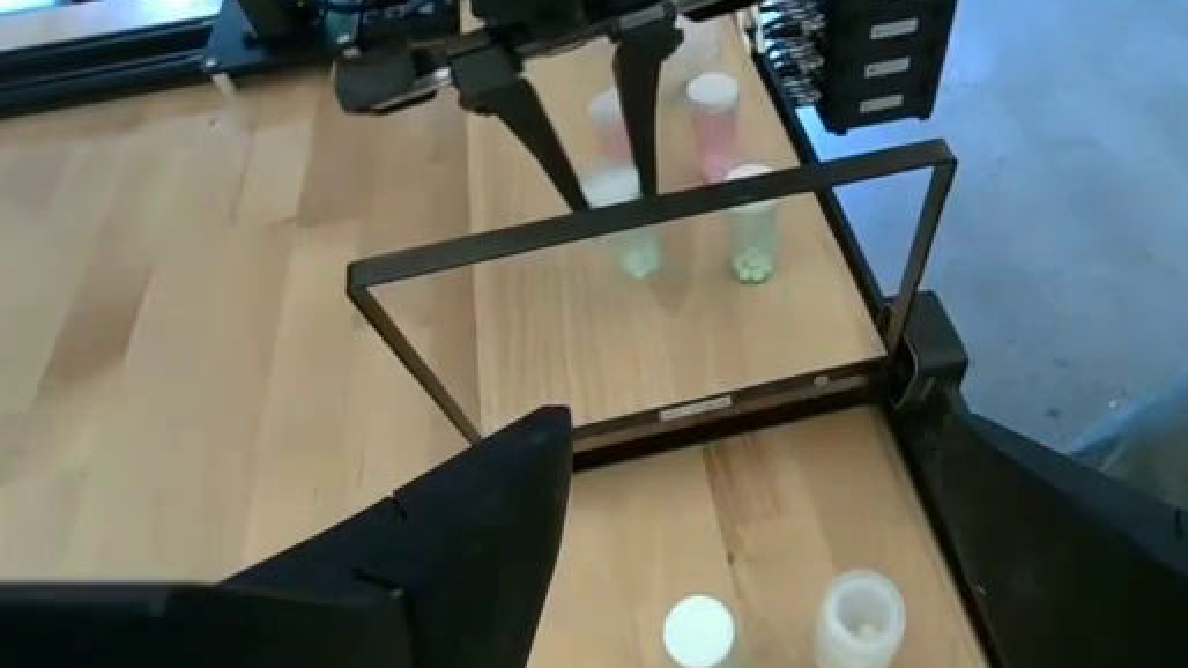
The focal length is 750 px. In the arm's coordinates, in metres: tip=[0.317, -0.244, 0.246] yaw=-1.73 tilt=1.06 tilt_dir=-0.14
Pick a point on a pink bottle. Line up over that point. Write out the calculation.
Pink bottle: pixel (713, 91)
Going straight down, the gripper lands: below the image
Error right in the image ~ -0.005 m
Error up in the image ~ 0.294 m
Image right, in the arm's axes = (cos(yaw), sin(yaw)) = (cos(-1.73), sin(-1.73)) = (-0.159, -0.987)
Image up, in the arm's axes = (-sin(yaw), cos(yaw)) = (0.987, -0.159)
Move = error right * image right + error up * image up = -0.005 * (-0.159, -0.987) + 0.294 * (0.987, -0.159) = (0.291, -0.042) m
New position = tip + move = (0.317, -0.244) + (0.291, -0.042) = (0.608, -0.286) m
Length of the move = sqrt(0.291**2 + (-0.042)**2) = 0.294 m
Lined up before moving (within 0.02 m)? 0.294 >= 0.02, so no
